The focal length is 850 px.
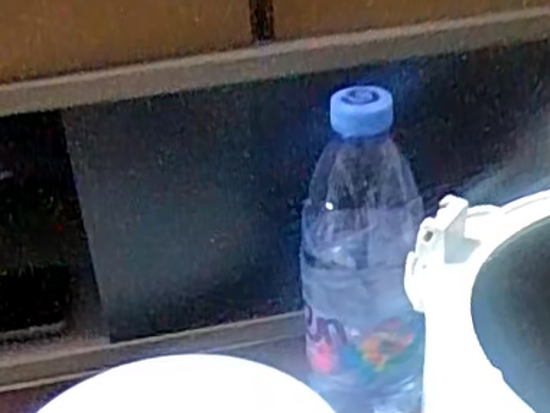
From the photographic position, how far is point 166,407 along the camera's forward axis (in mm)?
492

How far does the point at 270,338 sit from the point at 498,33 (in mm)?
252

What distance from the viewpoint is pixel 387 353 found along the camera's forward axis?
0.477 metres

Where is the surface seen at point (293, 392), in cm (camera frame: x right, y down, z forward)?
(1.1, 11.2, 50.4)

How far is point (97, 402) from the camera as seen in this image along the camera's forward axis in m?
0.502

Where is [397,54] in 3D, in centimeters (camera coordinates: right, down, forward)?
(7.5, -9.2, 52.9)

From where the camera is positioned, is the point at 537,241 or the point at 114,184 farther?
the point at 114,184

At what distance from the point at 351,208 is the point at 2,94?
0.206m

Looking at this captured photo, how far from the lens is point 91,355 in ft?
1.867

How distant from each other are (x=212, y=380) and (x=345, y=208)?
13.8 centimetres

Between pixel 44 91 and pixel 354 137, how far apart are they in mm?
179

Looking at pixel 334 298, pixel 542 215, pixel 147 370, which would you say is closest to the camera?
pixel 542 215

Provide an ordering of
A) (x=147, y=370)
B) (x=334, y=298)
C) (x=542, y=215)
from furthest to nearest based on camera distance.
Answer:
(x=147, y=370), (x=334, y=298), (x=542, y=215)

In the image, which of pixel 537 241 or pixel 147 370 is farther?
pixel 147 370

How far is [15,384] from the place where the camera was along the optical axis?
561 millimetres

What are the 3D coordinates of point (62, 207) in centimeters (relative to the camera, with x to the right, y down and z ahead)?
(-13.6, 0.1, 53.9)

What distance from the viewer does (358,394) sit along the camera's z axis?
0.499m

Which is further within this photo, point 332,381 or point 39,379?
point 39,379

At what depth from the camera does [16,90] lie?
0.475 meters

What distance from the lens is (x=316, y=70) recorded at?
1.666 feet

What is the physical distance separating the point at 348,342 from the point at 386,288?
4.1 centimetres

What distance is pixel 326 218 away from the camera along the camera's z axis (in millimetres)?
460

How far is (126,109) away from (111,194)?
0.234ft
